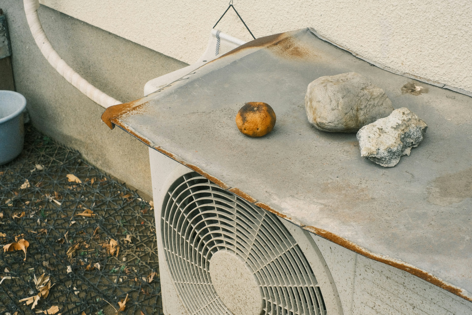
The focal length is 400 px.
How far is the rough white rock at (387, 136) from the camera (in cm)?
127.1
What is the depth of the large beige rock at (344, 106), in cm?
136.8
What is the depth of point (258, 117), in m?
1.326
